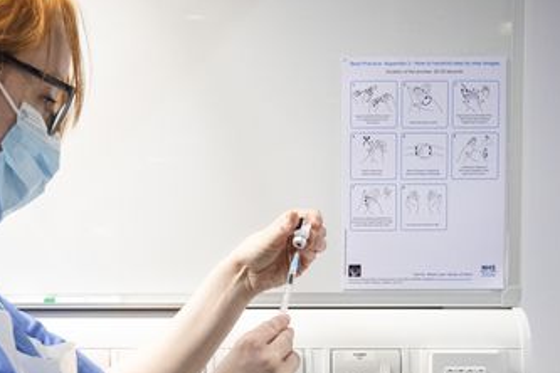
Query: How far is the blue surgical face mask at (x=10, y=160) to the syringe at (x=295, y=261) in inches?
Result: 12.2 in.
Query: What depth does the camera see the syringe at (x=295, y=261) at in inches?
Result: 36.8 in.
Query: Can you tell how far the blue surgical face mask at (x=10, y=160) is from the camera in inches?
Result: 30.8 in.
